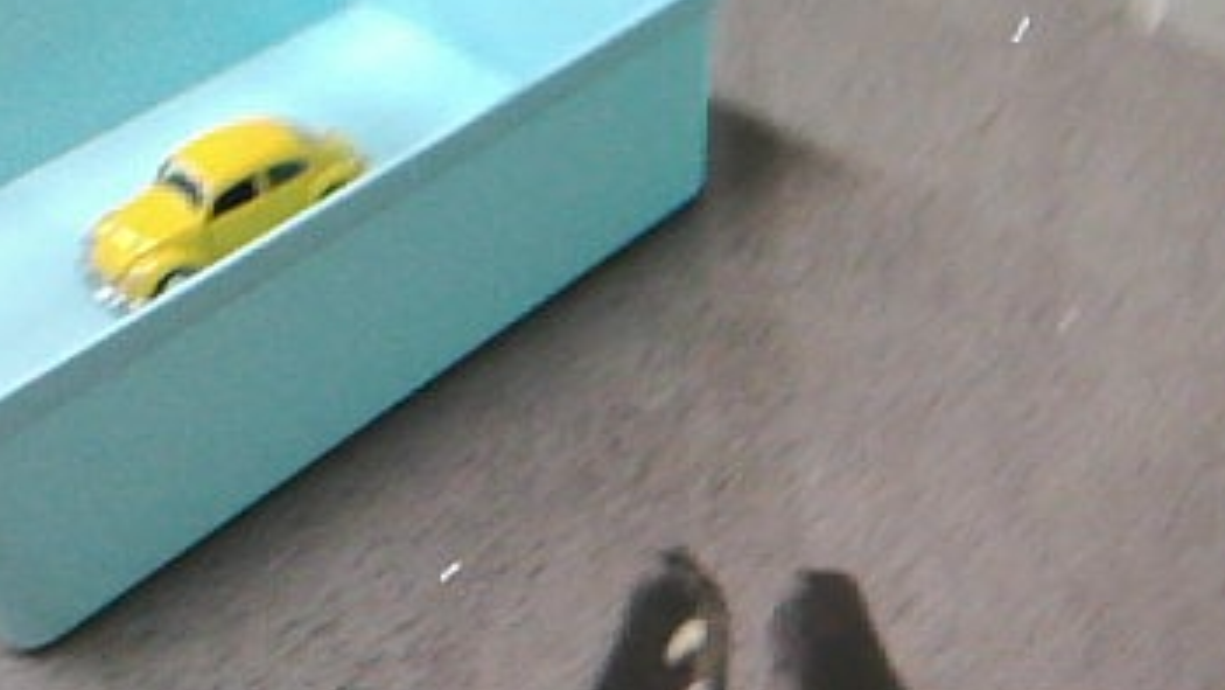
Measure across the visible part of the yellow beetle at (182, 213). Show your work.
Real span ≈ 9.7 cm
Opposite edges: (85, 271), (317, 134)
Span in pixels = sqrt((317 - 85)^2 + (271 - 134)^2) = 269 px
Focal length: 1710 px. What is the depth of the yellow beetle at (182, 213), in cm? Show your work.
Depth = focal length * real span / span in pixels = 1710 * 9.7 / 269 = 61.7 cm
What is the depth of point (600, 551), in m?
0.54
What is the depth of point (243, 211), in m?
0.63
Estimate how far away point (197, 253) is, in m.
0.62
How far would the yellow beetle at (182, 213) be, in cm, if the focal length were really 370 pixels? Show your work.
Depth = focal length * real span / span in pixels = 370 * 9.7 / 269 = 13.3 cm
